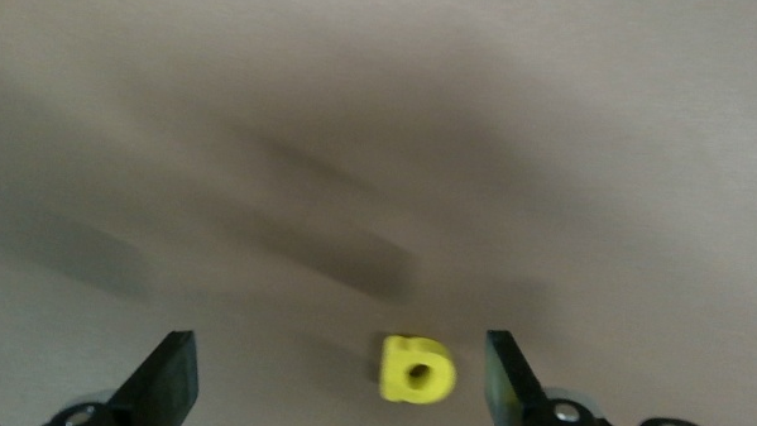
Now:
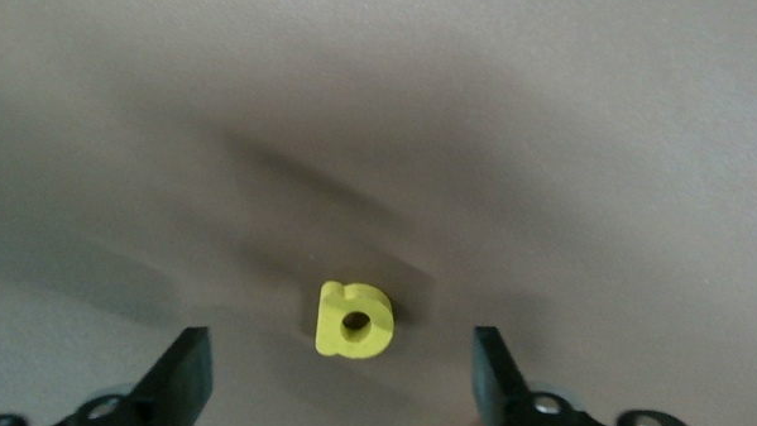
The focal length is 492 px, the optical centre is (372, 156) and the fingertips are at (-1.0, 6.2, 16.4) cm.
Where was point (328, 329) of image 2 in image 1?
[393, 378]
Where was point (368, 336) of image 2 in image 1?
[429, 384]
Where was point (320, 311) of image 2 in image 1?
[384, 362]
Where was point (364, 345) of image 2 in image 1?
[425, 392]
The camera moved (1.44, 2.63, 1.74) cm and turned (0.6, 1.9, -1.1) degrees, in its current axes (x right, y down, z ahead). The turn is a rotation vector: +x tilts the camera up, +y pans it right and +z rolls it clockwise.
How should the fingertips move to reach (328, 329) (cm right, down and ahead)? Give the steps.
In image 1: (393, 378)
Lens distortion: small
Corrected for the turn = (393, 378) rotated by (-0.6, -1.9, 1.1) degrees = (372, 384)
Shift in y = 384 - 329 = 55 px
Pixels from centre = 384 - 156 = 228 px
Depth = (focal length × move down - pixels from centre × move ahead) / shift = (492 × 2.63 - 228 × 1.74) / 55 = (1293.96 - 396.72) / 55 = 897.24 / 55 = 16.3 cm
Right of the camera = (x - centre x) × depth / focal length = (328 - 372) × 16.3 / 492 = -1.5 cm
Down from the camera = (y - centre y) × depth / focal length = (329 - 156) × 16.3 / 492 = 5.7 cm
Offset = (right, down, depth) - fingertips = (-1.5, 5.7, 16.3) - (-1.0, 6.2, 16.4) = (-0.5, -0.5, -0.1) cm
Is that point where the fingertips would close? yes
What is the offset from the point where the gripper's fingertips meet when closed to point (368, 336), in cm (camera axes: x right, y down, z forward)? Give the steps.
In image 1: (429, 384)
Lens distortion: small
Corrected for the turn = (429, 384) rotated by (-0.6, -1.9, 1.1) degrees = (408, 390)
Shift in y = 390 - 336 = 54 px
Pixels from centre = 390 - 156 = 234 px
Depth = (focal length × move down - pixels from centre × move ahead) / shift = (492 × 2.63 - 234 × 1.74) / 54 = (1293.96 - 407.16) / 54 = 886.8 / 54 = 16.4 cm
Right of the camera = (x - centre x) × depth / focal length = (368 - 372) × 16.4 / 492 = -0.1 cm
Down from the camera = (y - centre y) × depth / focal length = (336 - 156) × 16.4 / 492 = 6.0 cm
Offset = (right, down, depth) - fingertips = (-0.1, 6.0, 16.4) - (-1.0, 6.2, 16.4) = (0.9, -0.2, 0.0) cm
Is that point where the fingertips would close? yes
